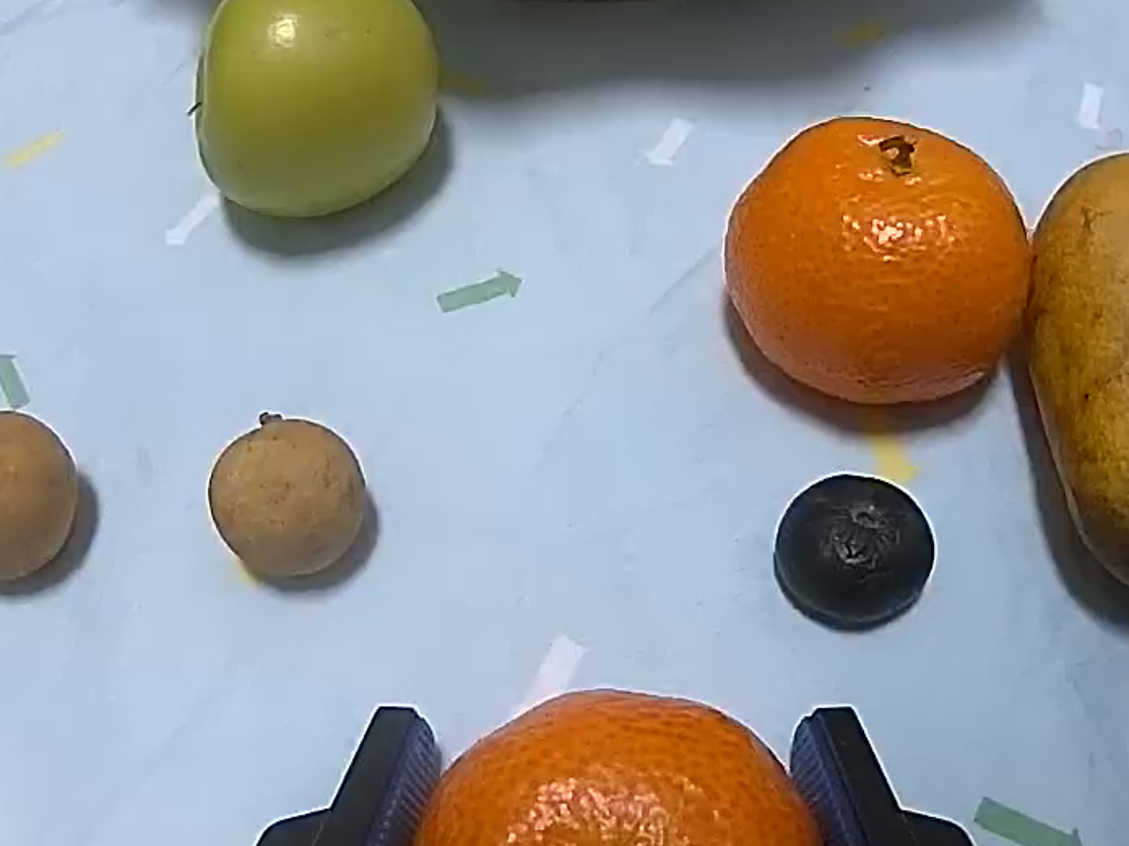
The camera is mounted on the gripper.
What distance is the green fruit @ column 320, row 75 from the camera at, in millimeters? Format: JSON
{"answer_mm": 150}

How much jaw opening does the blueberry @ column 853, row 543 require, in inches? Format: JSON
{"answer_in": 0.9}

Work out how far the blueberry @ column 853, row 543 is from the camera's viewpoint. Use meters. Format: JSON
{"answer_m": 0.130}

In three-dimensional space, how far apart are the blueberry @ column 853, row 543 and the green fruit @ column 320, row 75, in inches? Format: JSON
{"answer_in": 4.4}

